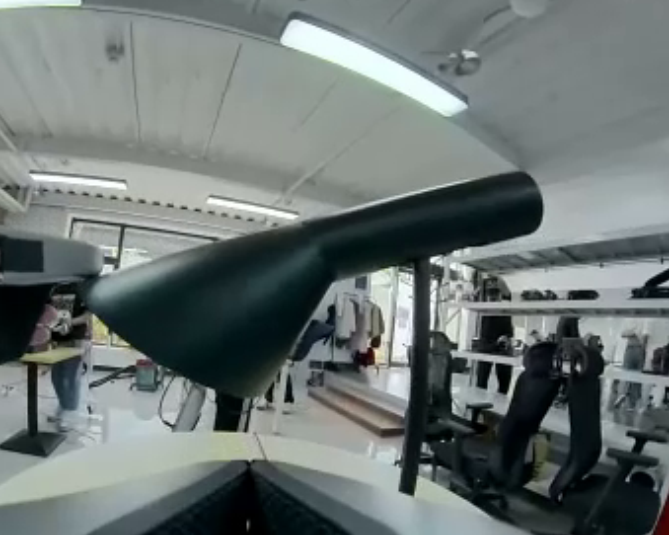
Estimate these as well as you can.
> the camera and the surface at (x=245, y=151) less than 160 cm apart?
Nope
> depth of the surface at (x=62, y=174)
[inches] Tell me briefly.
The z-distance from the camera to the surface at (x=62, y=174) is 80.6 in.
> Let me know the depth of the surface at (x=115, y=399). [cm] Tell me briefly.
From the lens, the surface at (x=115, y=399) is about 203.8 cm away.
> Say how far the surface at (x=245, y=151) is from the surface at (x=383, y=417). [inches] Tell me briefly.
The distance from the surface at (x=245, y=151) to the surface at (x=383, y=417) is 113.2 in.
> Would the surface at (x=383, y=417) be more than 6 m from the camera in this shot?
Nope
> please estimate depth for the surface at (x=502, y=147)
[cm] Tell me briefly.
The z-distance from the camera to the surface at (x=502, y=147) is 215.2 cm.
